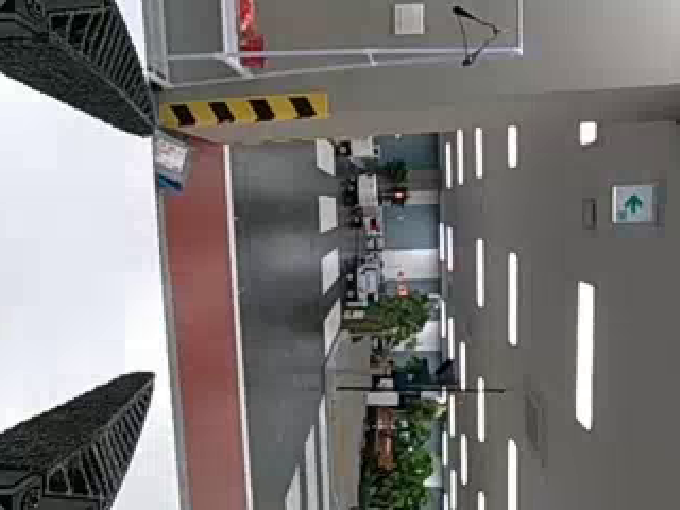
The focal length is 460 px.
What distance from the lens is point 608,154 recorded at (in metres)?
3.457

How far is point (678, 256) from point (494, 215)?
494.9cm

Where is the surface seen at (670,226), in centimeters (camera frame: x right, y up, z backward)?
(195.0, 16.9, -270.1)

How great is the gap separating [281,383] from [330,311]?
3.105 metres

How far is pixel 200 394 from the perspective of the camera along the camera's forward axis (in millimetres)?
2704

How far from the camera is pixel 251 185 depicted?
3.690 meters

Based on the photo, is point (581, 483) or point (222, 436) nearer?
point (222, 436)

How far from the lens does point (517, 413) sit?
625.5cm

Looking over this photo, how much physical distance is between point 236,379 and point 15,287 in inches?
122.26

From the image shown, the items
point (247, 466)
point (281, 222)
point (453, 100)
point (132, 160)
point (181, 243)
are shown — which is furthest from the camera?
point (281, 222)

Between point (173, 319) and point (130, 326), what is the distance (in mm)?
2048

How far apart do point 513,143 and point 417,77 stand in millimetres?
4737

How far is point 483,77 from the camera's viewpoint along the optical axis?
1.930 metres

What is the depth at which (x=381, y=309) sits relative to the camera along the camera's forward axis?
9573mm

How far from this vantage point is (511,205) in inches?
255.11

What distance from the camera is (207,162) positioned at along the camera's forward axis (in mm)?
2858

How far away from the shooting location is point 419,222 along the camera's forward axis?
1145.7 cm

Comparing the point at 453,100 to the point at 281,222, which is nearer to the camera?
the point at 453,100

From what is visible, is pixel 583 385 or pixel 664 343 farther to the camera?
pixel 583 385

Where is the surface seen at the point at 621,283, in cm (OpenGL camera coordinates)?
(203.4, -20.8, -331.4)

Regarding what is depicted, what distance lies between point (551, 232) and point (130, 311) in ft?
16.257

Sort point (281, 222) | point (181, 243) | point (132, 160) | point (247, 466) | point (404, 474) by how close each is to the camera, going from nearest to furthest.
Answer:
point (132, 160) < point (181, 243) < point (247, 466) < point (281, 222) < point (404, 474)

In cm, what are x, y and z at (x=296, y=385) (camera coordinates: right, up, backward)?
(-47.8, -142.9, -503.3)
